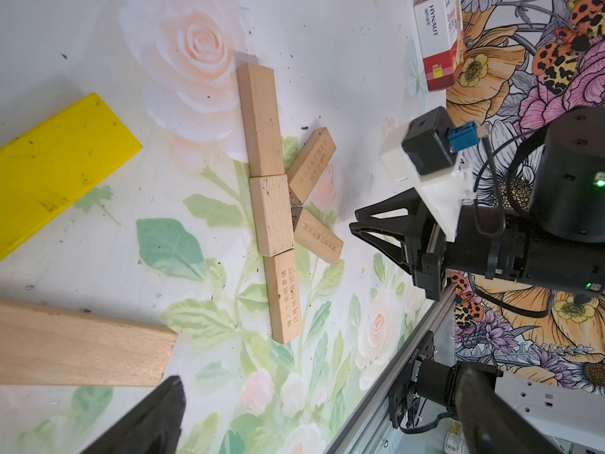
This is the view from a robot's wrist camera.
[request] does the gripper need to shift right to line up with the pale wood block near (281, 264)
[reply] no
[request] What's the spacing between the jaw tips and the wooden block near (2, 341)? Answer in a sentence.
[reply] The wooden block near (2, 341) is located 13.3 cm from the end effector's fingertips.
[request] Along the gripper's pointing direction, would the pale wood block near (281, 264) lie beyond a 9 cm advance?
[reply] yes
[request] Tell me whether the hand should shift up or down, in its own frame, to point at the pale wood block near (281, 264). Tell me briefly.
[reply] Go down.
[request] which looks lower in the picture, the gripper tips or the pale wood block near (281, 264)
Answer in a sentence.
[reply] The gripper tips are lower in the picture.
